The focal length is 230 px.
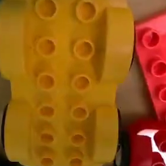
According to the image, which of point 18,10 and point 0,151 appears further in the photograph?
point 0,151

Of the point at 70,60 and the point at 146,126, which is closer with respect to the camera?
the point at 70,60

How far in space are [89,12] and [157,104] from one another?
0.066m

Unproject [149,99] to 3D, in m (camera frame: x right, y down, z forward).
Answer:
(0.040, 0.010, 0.139)

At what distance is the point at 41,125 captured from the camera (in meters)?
0.116

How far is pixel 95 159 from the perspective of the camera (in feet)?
0.392

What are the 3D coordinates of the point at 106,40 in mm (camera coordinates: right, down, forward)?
(10, -17, 96)

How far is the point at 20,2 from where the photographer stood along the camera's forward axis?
3.78 inches

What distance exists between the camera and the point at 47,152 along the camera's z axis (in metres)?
0.122

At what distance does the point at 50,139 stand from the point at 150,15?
8.3 cm

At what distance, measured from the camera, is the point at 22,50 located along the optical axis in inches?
3.77

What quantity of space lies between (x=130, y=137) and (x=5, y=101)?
78 millimetres

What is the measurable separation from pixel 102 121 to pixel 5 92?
0.061m

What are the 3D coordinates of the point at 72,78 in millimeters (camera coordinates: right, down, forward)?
(-5, -2, 107)

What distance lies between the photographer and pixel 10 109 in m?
0.112

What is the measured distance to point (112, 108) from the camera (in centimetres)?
11.6

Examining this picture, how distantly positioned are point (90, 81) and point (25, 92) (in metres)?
0.032

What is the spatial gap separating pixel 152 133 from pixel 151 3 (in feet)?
0.234

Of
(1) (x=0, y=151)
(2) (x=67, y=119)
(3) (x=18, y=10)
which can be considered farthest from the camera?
(1) (x=0, y=151)

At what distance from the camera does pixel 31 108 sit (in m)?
0.113

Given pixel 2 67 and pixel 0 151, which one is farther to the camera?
pixel 0 151

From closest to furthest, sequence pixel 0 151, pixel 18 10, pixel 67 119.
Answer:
pixel 18 10, pixel 67 119, pixel 0 151

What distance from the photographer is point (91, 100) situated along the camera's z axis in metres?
0.113
